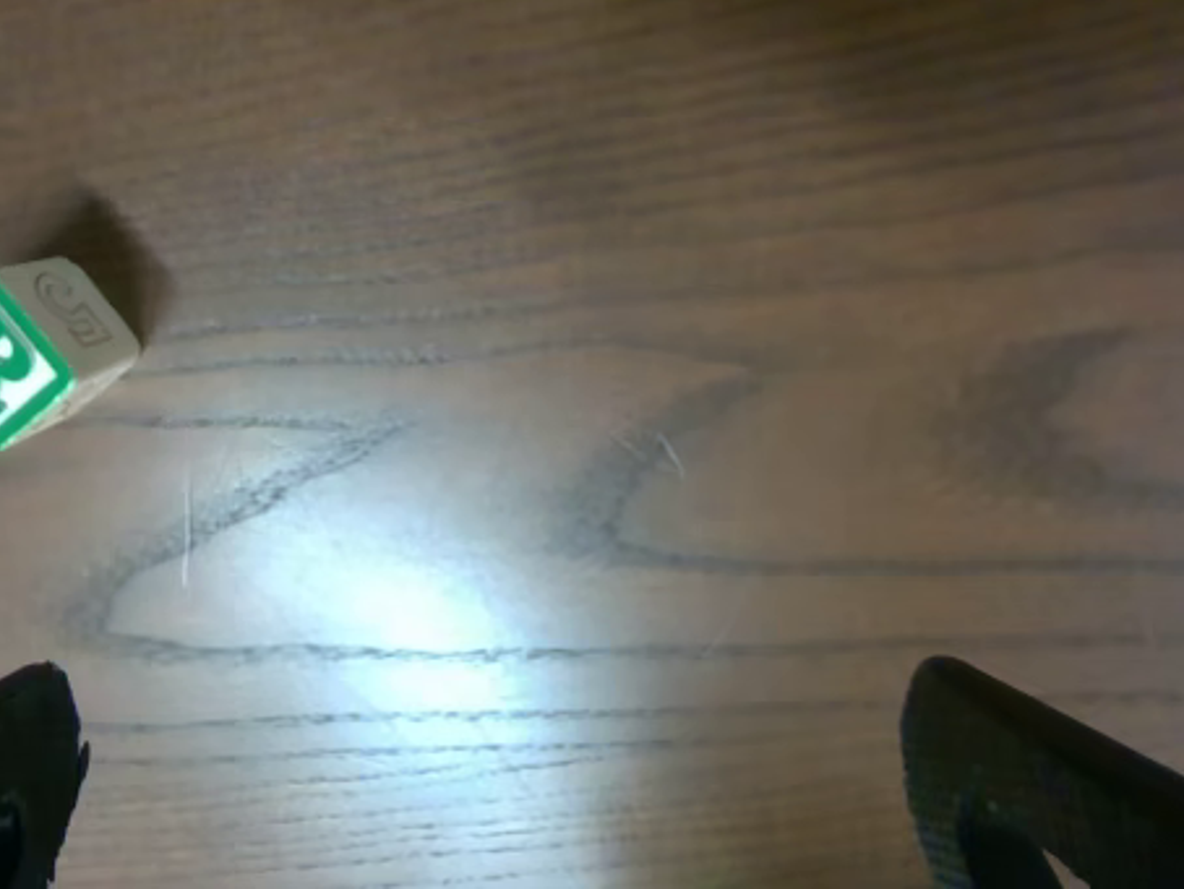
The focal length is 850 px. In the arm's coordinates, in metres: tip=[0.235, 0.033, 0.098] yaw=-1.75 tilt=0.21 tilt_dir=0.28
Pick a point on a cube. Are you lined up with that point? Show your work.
Cube: pixel (24, 345)
Where the gripper would land: (522, 450)
Offset right in the image ≈ -0.104 m
Offset up in the image ≈ 0.028 m
Image right, in the arm's axes = (cos(yaw), sin(yaw)) = (cos(-1.75), sin(-1.75)) = (-0.178, -0.984)
Image up, in the arm's axes = (-sin(yaw), cos(yaw)) = (0.984, -0.178)
Move = offset right × image right + offset up × image up = -0.104 × (-0.178, -0.984) + 0.028 × (0.984, -0.178) = (0.046, 0.097) m
Target = tip + move = (0.235, 0.033) + (0.046, 0.097) = (0.281, 0.130) m
Length of the move = √(0.046² + 0.097²) = 0.107 m
Lined up (within 0.02 m)? 0.107 ≥ 0.02, so no
